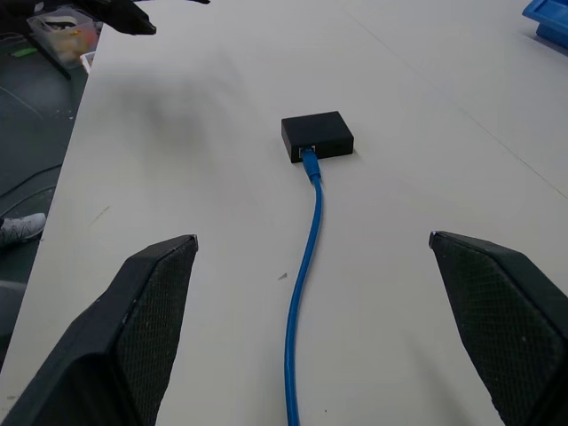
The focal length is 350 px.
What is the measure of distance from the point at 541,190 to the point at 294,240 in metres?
0.196

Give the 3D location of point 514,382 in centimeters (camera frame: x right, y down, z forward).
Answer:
(4.5, 3.3, 6.7)

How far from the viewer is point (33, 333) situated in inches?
8.16

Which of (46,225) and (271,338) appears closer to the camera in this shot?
(271,338)

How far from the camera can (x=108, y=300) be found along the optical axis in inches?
2.55

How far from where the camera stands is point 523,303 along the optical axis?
0.213 feet

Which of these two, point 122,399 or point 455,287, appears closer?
point 122,399

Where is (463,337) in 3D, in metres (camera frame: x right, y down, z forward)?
(0.046, 0.031, 0.087)

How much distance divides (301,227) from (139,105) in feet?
0.820

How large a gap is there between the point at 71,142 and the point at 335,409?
33.1 centimetres

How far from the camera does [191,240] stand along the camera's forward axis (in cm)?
9.9

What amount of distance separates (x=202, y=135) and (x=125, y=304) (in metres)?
0.288

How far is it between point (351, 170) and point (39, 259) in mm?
240

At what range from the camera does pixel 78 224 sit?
0.264 metres

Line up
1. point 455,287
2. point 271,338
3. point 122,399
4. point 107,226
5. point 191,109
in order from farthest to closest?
point 191,109 > point 107,226 > point 271,338 > point 455,287 > point 122,399

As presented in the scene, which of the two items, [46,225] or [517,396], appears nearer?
[517,396]

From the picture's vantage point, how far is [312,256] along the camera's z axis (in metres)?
0.225

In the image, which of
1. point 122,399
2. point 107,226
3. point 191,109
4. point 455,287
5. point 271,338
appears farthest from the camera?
point 191,109

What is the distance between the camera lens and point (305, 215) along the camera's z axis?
25.2cm

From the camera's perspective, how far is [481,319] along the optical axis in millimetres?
78

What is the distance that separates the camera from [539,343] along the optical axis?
0.061m

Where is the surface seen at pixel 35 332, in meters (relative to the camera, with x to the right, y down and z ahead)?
(-0.146, 0.072, 0.208)

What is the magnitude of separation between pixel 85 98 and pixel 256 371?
1.210ft
